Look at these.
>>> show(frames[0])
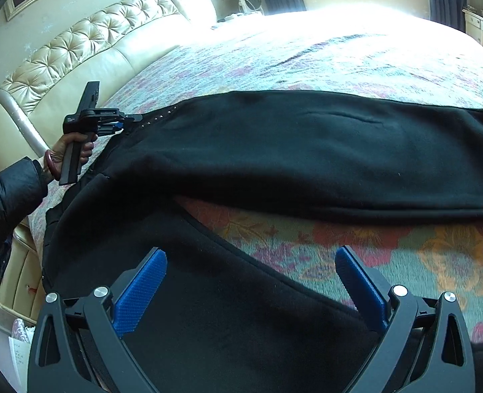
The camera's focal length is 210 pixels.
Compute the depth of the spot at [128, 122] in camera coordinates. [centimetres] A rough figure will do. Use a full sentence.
Relative to the camera, the spot at [128, 122] sits at a depth of 36 centimetres.

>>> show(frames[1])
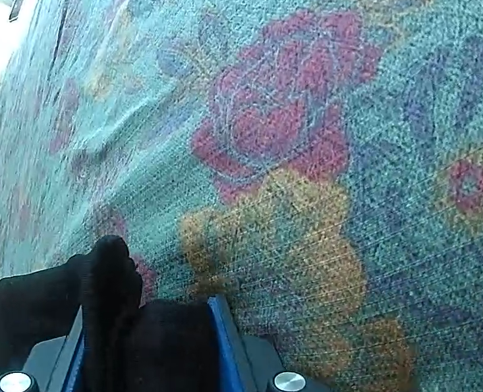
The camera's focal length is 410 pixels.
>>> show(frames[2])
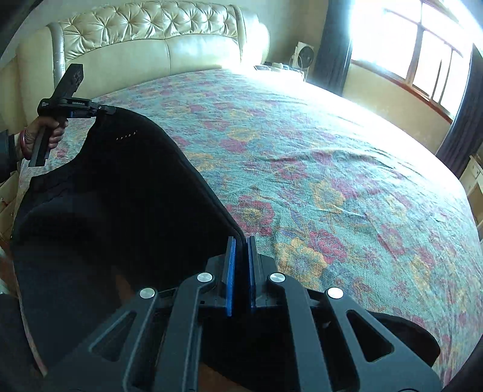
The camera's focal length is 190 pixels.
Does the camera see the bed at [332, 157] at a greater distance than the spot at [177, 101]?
No

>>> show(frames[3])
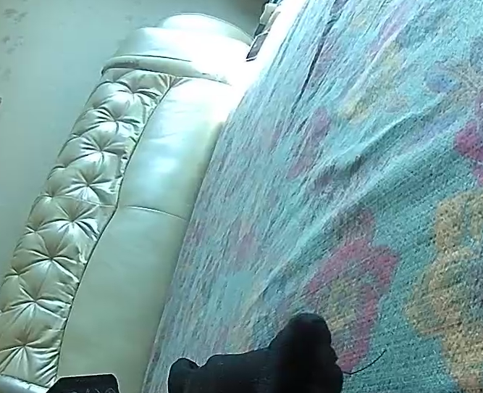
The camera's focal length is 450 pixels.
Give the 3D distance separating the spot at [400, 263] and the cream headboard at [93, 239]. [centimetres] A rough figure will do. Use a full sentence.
Taking depth into account, the spot at [400, 263] and the cream headboard at [93, 239] are 131 centimetres apart.

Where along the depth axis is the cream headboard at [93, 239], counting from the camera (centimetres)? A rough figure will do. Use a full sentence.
From the look of it, the cream headboard at [93, 239] is 135 centimetres from the camera.

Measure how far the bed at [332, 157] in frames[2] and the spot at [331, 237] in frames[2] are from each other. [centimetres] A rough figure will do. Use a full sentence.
The vector from the bed at [332, 157] in frames[2] to the spot at [331, 237] in frames[2] has a length of 24 centimetres.

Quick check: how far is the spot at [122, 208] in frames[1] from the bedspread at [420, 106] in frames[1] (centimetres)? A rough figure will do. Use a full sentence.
A straight line from the spot at [122, 208] in frames[1] to the bedspread at [420, 106] in frames[1] would be 14 centimetres long.

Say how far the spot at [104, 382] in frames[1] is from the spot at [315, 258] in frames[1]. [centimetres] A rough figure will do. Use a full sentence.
A straight line from the spot at [104, 382] in frames[1] to the spot at [315, 258] in frames[1] would be 6 centimetres long.

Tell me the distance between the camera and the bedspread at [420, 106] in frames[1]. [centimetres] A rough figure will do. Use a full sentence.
The z-distance from the camera to the bedspread at [420, 106] in frames[1] is 8 centimetres.

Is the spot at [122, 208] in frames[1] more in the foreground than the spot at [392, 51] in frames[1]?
No

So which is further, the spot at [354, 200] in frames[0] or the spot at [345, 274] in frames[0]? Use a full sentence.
Of the spot at [354, 200] in frames[0] and the spot at [345, 274] in frames[0], the one with the larger depth is the spot at [354, 200] in frames[0].

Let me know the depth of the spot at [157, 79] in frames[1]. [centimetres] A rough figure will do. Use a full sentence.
From where the picture was taken, the spot at [157, 79] in frames[1] is about 17 centimetres away.

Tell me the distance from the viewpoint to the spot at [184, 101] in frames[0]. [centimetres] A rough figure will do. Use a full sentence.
The camera is separated from the spot at [184, 101] in frames[0] by 34 centimetres.

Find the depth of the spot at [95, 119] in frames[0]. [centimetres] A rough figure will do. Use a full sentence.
In camera coordinates, the spot at [95, 119] in frames[0] has a depth of 28 centimetres.

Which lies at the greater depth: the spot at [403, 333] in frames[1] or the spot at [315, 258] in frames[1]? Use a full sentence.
Of the spot at [403, 333] in frames[1] and the spot at [315, 258] in frames[1], the camera is farther from the spot at [315, 258] in frames[1].

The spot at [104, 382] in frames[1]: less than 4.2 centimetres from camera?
No

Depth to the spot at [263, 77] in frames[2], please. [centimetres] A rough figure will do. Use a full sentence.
The photo places the spot at [263, 77] in frames[2] at a depth of 101 centimetres.

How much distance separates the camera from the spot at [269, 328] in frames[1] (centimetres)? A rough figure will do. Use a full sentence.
Measured from the camera, the spot at [269, 328] in frames[1] is 10 centimetres away.

